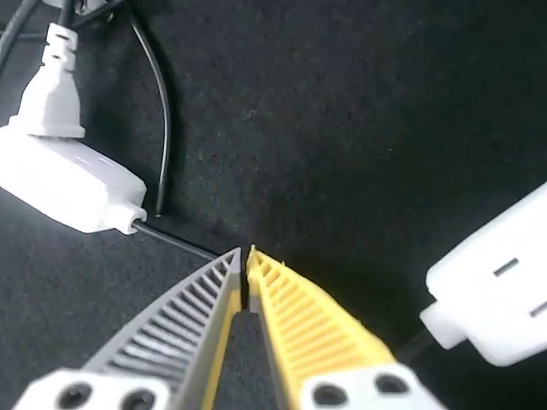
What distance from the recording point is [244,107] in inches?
5.45

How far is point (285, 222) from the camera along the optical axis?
0.133 m

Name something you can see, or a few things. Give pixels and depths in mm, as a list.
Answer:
- slotted socket (496, 290): 97 mm
- white socket (68, 184): 130 mm
- plug (55, 95): 139 mm

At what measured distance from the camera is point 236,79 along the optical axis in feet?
0.457

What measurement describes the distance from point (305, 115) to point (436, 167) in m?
0.045

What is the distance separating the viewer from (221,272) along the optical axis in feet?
0.371

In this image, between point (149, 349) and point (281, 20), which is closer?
point (149, 349)

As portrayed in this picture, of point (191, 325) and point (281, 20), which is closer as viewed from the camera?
point (191, 325)

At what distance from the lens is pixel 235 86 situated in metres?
0.139

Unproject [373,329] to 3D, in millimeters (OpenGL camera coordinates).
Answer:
(35, -41, -124)

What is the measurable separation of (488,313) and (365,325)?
0.125 ft

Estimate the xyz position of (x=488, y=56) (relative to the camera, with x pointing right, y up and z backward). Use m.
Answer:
(0.066, 0.042, -0.114)

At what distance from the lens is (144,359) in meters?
0.081

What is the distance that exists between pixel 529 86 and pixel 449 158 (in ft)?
0.095

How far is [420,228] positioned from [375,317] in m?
0.031

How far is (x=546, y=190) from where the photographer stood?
9.7 centimetres

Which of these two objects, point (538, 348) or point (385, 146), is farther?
point (385, 146)

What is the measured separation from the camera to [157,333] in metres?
0.088
